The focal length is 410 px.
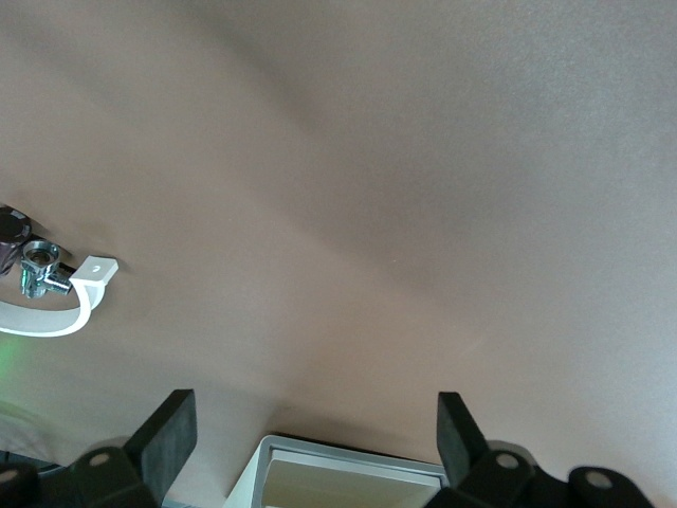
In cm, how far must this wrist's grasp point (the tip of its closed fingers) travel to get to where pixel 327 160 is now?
14.4

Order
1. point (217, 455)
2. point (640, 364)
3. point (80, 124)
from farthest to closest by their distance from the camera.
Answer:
point (217, 455)
point (640, 364)
point (80, 124)

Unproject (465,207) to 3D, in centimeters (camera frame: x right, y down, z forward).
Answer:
(7.9, -3.2, 26.1)

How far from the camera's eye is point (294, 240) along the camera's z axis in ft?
0.95

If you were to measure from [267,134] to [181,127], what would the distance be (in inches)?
1.94

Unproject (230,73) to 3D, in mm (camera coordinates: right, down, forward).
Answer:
(-58, -95, 210)

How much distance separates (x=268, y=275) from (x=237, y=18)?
178 millimetres

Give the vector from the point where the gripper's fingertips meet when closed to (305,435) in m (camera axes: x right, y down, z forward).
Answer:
(-0.038, 0.170, 0.372)

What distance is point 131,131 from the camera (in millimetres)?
238

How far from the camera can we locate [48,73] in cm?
21.6

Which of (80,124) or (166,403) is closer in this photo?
(166,403)

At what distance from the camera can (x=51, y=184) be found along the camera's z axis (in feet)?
0.88

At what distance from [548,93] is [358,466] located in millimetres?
509

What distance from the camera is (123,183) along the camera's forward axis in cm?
26.4

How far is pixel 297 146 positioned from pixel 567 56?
0.14 metres

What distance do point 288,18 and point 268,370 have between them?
1.077 ft

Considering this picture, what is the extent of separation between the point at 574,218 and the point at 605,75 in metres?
0.09

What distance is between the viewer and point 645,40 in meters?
0.19

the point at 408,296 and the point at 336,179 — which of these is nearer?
the point at 336,179

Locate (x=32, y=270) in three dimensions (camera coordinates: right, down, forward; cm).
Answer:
(-23.1, 0.9, 30.3)

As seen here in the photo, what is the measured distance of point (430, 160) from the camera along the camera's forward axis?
0.785 ft

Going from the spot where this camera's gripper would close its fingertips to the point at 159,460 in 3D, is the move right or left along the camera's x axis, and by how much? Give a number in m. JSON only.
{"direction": "left", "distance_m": 0.044}

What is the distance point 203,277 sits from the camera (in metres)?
0.32

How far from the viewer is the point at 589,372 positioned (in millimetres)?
388

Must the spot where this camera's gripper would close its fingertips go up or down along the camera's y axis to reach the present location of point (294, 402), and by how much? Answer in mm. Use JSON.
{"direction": "down", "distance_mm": 103}

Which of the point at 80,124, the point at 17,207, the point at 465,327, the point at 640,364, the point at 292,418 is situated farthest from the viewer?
the point at 292,418

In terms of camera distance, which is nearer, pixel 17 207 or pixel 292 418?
pixel 17 207
